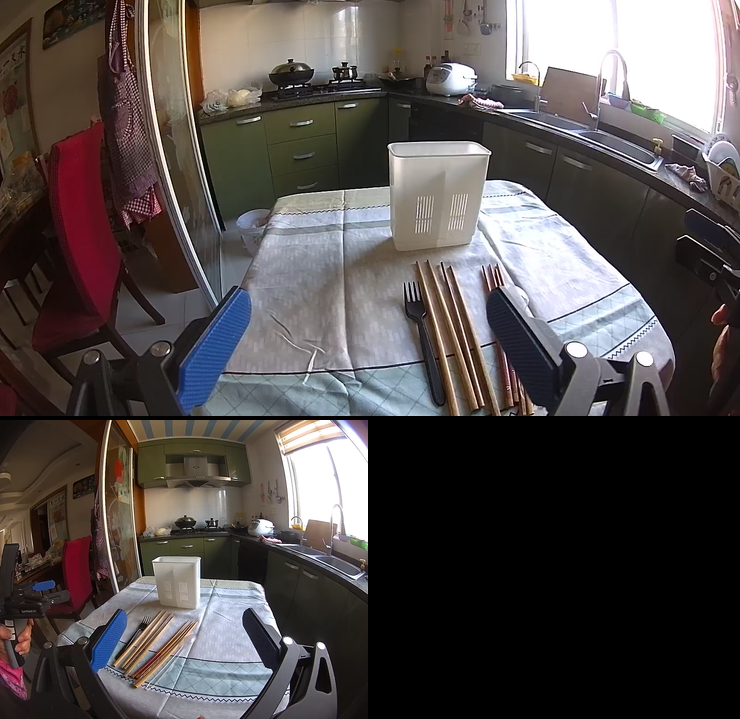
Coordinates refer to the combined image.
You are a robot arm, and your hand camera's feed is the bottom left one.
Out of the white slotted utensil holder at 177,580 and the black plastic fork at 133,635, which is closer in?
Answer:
The black plastic fork.
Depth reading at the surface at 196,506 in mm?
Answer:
Roughly 2208 mm.
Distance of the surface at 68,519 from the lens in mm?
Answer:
Roughly 2092 mm.
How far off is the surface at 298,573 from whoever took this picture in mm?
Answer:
Roughly 688 mm.
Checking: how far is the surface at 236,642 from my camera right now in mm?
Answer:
Roughly 295 mm.
